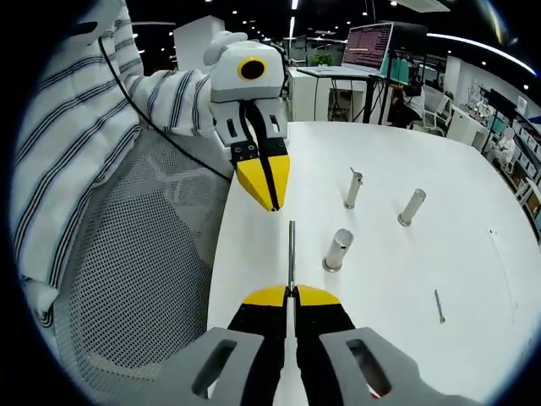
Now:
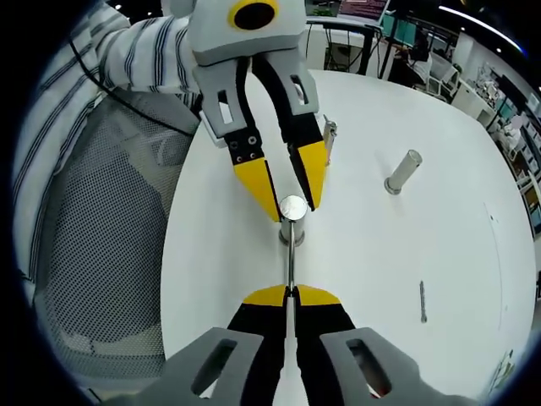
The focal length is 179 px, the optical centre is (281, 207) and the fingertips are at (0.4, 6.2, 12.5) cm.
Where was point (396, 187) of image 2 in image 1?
[408, 220]
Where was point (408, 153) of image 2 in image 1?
[415, 191]
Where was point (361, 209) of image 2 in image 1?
[382, 240]
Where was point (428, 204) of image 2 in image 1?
[435, 230]
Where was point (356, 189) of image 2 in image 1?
[376, 226]
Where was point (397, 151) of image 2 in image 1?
[405, 191]
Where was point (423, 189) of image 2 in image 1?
[430, 219]
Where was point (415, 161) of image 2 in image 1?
[421, 197]
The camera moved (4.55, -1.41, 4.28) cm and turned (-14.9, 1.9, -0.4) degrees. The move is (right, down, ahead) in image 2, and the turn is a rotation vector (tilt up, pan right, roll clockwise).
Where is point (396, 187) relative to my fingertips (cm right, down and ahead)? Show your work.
Match in image 1: (408, 220)
Lens distortion: too large to triangulate
Depth by eye ≈ 19.4 cm
Right of the camera ≈ 14.6 cm
Down from the camera ≈ -2.5 cm
Offset = (right, down, depth) - fingertips = (14.6, -2.5, 19.4) - (0.4, 6.2, 12.5) = (14.2, -8.7, 6.9) cm
Would closing now pinch that exact spot? no
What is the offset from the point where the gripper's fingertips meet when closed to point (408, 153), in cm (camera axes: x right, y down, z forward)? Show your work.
Match in image 1: (415, 191)
Lens distortion: too large to triangulate
Depth by eye ≈ 15.6 cm
Right of the camera ≈ 14.1 cm
Down from the camera ≈ -6.0 cm
Offset = (right, down, depth) - fingertips = (14.1, -6.0, 15.6) - (0.4, 6.2, 12.5) = (13.7, -12.2, 3.1) cm
Would closing now pinch that exact spot? no
